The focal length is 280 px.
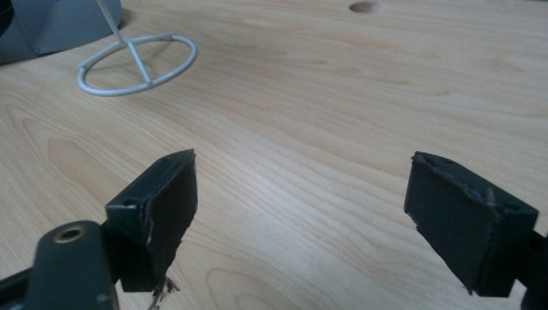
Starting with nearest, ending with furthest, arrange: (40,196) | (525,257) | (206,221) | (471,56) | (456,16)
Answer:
(525,257) < (206,221) < (40,196) < (471,56) < (456,16)

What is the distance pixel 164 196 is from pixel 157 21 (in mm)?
451

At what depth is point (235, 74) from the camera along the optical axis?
0.294 meters

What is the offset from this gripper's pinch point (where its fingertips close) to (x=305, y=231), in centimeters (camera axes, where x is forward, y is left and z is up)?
(4.8, -1.0, -3.8)

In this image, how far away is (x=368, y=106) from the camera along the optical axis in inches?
9.21

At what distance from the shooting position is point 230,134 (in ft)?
0.741

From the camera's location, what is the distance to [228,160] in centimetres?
20.6

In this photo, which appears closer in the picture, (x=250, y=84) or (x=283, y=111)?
(x=283, y=111)

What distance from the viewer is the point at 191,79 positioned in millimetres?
295

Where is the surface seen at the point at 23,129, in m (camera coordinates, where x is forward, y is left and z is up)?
(0.261, 0.234, 0.023)

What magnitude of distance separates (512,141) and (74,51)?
0.499 meters

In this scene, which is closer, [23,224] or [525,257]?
[525,257]

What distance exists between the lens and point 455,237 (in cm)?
7.4

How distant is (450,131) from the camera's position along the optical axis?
0.673ft

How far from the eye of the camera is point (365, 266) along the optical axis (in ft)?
0.470

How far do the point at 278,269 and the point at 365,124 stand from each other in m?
0.130

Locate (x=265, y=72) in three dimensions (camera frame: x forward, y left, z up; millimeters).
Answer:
(290, 8, 84)

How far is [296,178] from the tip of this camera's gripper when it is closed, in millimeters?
77

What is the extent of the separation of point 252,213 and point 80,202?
122 millimetres

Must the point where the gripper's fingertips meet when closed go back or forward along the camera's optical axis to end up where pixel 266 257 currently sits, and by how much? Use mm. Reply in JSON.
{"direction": "forward", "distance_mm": 39}

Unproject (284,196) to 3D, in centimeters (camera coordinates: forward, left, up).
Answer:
(17.8, -0.7, -2.7)

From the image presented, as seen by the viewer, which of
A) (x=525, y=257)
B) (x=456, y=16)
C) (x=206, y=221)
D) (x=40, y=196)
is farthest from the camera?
(x=456, y=16)

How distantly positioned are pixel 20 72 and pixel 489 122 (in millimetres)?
507

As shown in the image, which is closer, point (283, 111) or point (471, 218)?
point (471, 218)

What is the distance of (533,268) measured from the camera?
0.061 m

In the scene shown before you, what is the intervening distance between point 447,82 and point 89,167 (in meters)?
0.308

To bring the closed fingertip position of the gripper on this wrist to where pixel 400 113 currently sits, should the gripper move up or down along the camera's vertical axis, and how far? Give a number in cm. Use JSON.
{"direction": "up", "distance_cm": 4.0}
